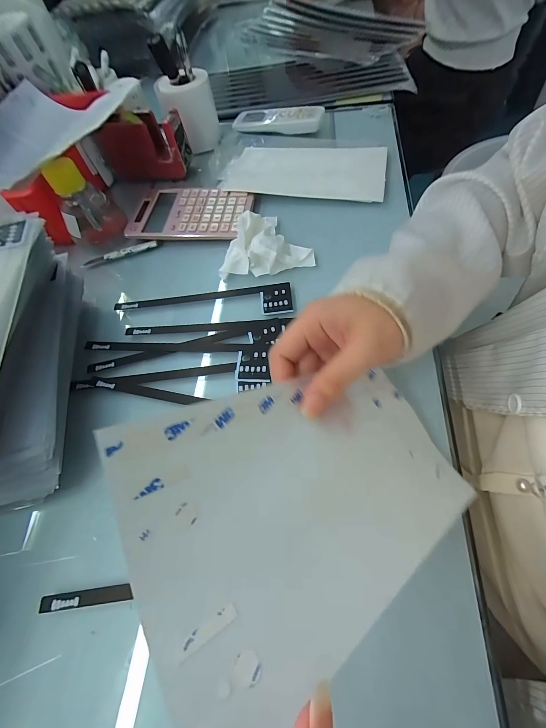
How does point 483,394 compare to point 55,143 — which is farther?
point 55,143

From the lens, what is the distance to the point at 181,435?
5.89 inches

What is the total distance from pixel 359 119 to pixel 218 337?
0.481 metres

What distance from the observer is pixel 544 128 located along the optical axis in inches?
9.52

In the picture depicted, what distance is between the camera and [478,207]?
0.248 meters

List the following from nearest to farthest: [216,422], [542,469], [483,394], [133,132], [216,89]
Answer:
[216,422], [542,469], [483,394], [133,132], [216,89]

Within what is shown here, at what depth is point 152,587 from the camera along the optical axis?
122 millimetres

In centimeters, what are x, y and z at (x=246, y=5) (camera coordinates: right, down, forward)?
(-9.1, -124.8, 103.3)

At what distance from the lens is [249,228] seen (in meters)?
0.361

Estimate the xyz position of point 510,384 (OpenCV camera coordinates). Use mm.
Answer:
(206, 18, 257)

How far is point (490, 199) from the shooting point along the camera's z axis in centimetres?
26.2

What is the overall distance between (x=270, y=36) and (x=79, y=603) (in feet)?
4.351

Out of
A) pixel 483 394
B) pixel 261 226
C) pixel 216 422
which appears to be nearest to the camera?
pixel 216 422

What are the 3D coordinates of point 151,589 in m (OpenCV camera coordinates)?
(-0.050, 0.093, 0.122)

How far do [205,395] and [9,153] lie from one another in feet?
1.817

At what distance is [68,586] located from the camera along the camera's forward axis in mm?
286

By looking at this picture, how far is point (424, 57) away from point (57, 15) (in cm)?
91.7

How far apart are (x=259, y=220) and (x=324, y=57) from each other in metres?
0.572

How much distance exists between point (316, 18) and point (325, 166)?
0.725 meters

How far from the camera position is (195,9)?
93.9 cm

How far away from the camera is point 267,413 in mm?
188

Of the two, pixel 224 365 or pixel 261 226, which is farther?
pixel 261 226

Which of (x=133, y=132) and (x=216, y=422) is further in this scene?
(x=133, y=132)
